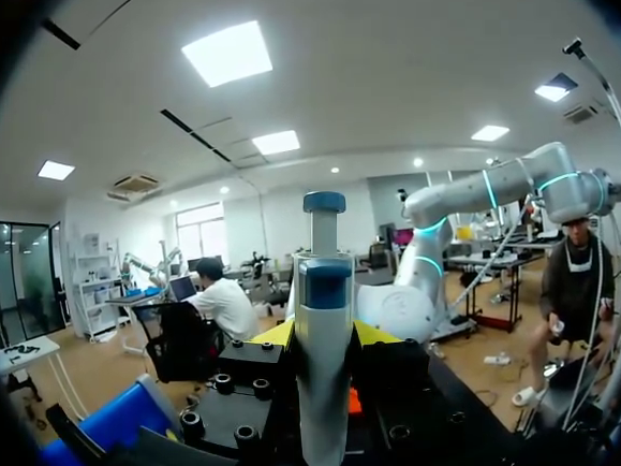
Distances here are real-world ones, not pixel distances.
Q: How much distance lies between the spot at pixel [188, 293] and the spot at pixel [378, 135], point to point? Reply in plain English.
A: Measured point to point, the spot at pixel [188, 293] and the spot at pixel [378, 135] are 3.40 meters apart.
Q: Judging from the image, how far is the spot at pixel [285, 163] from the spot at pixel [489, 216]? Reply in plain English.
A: The spot at pixel [489, 216] lies at a distance from the spot at pixel [285, 163] of about 4.90 meters.
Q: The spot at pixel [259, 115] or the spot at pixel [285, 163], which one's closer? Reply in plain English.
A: Between the spot at pixel [285, 163] and the spot at pixel [259, 115], the lens is nearest to the spot at pixel [259, 115].
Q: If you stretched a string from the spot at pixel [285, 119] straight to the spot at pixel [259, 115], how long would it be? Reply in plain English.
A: The vector from the spot at pixel [285, 119] to the spot at pixel [259, 115] has a length of 0.37 meters.
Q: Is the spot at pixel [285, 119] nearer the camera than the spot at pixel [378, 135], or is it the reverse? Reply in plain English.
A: Of the spot at pixel [285, 119] and the spot at pixel [378, 135], the shallower in depth is the spot at pixel [285, 119].
